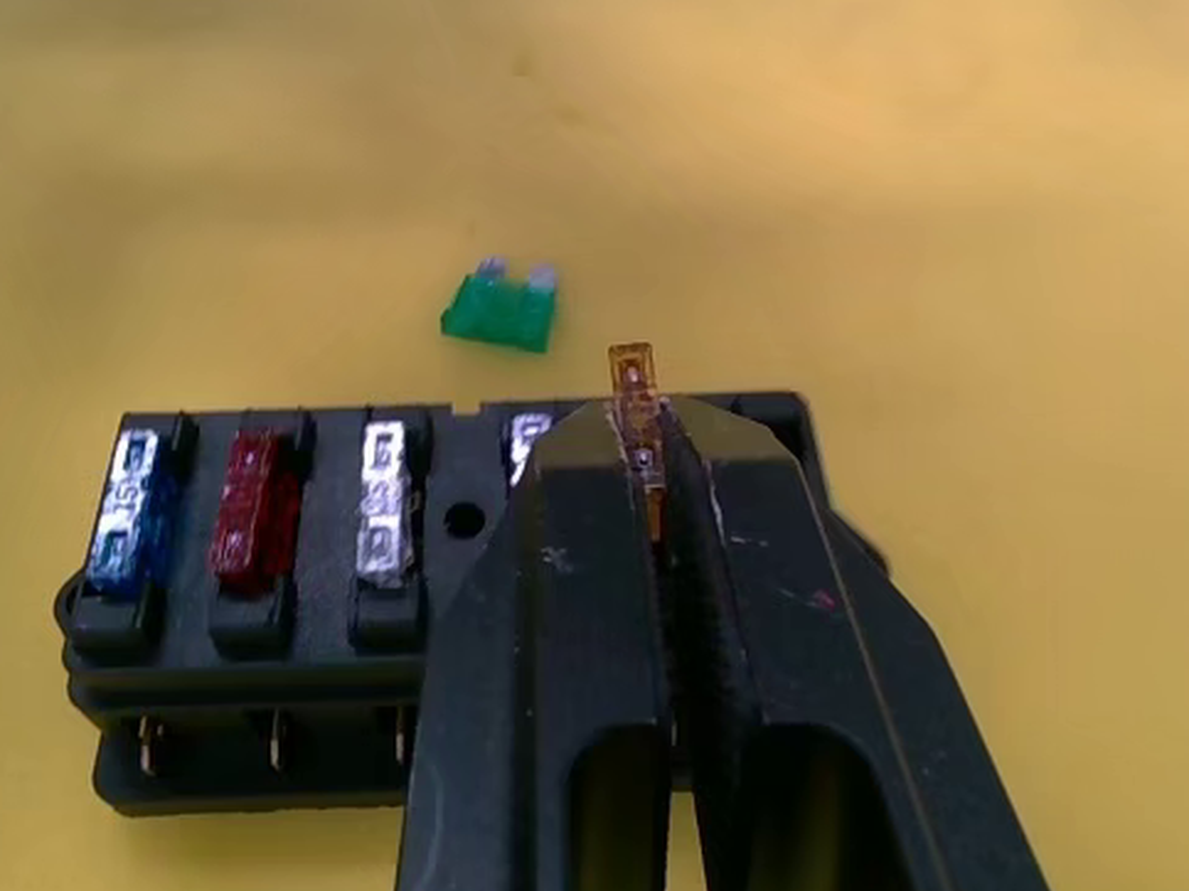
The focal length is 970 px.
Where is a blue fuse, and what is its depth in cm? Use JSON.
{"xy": [129, 547], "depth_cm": 11.0}
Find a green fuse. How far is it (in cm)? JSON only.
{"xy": [508, 313], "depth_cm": 16.6}
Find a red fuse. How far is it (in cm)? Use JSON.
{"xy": [262, 498], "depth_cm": 11.3}
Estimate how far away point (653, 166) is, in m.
0.20
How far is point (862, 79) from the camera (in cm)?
21.5
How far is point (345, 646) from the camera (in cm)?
10.8
